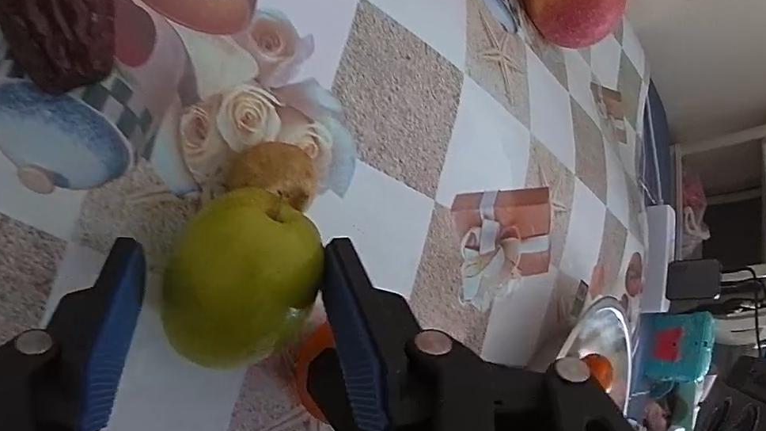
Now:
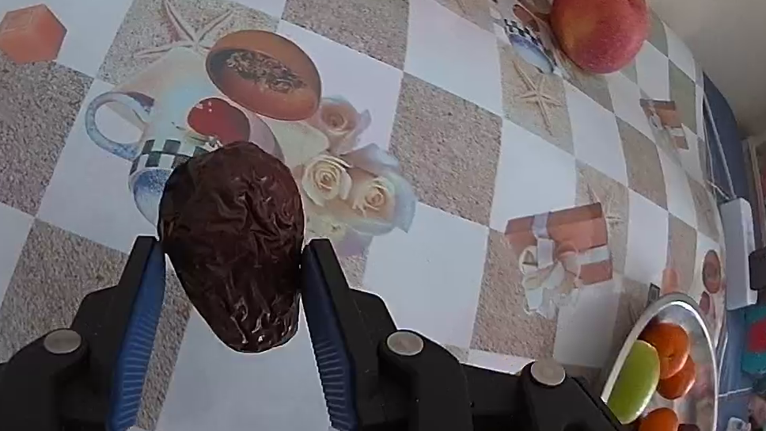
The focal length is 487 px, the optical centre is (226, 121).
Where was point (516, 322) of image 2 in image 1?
[449, 313]
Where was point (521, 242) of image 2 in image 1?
[466, 221]
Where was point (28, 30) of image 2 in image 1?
out of view
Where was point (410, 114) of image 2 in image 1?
[362, 49]
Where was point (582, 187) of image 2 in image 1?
[534, 167]
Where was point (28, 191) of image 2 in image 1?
out of view
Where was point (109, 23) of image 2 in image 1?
out of view
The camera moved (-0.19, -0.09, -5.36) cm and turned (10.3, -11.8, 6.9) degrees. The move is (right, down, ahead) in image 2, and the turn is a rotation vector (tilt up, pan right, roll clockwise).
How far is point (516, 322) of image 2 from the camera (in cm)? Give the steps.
Same point in image 1: (449, 313)
Lens distortion: too large to triangulate
Depth by eye ≈ 19.9 cm
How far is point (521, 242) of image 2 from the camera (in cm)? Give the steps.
Same point in image 1: (466, 221)
Lens distortion: too large to triangulate
Depth by eye ≈ 21.5 cm
